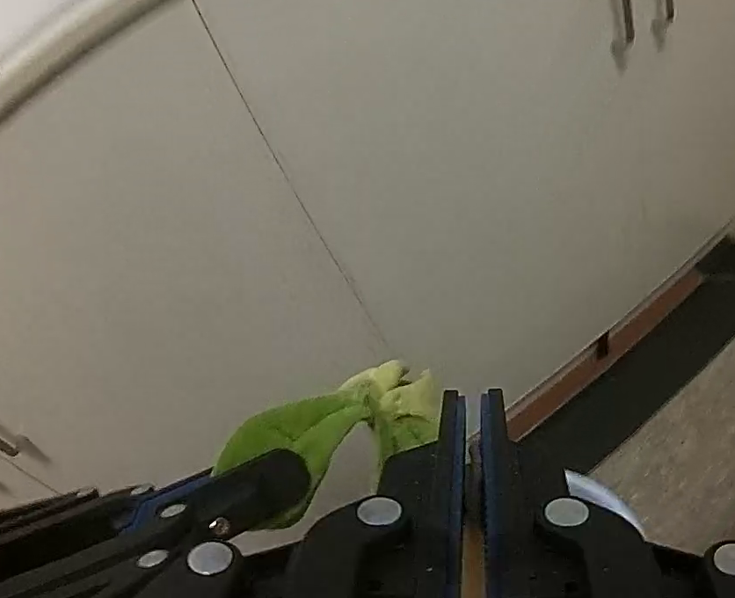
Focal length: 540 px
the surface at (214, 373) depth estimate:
47.7 centimeters
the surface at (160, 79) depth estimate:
31.5 centimeters
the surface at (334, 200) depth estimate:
43.0 centimeters
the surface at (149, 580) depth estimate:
7.2 centimeters
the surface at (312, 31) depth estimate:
33.9 centimeters
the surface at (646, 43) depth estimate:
46.8 centimeters
